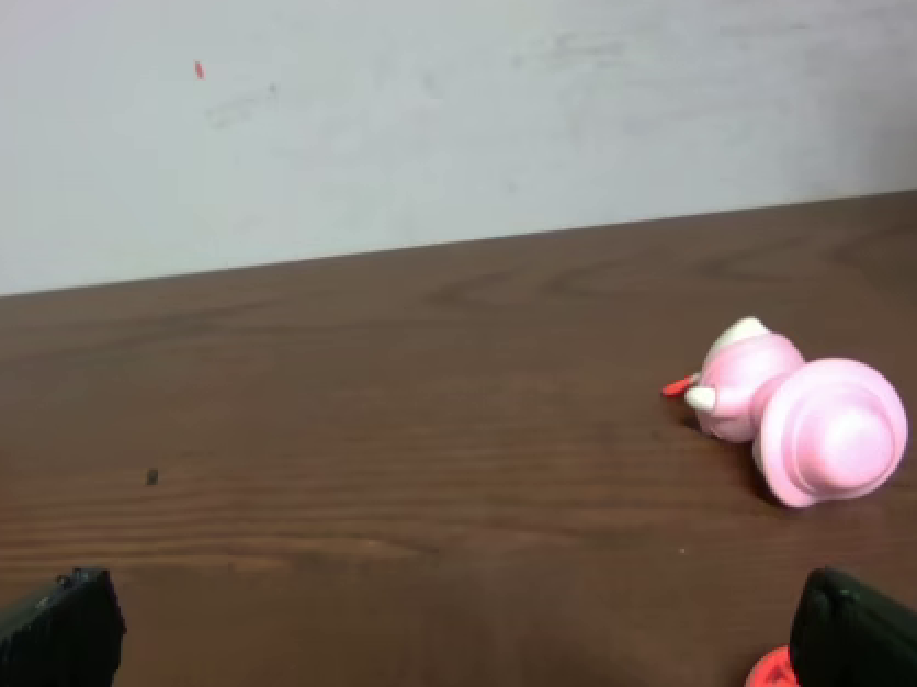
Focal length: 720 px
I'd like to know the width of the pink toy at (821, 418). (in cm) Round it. 5
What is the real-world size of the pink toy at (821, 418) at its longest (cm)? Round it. 10
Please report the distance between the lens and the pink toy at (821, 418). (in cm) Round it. 29
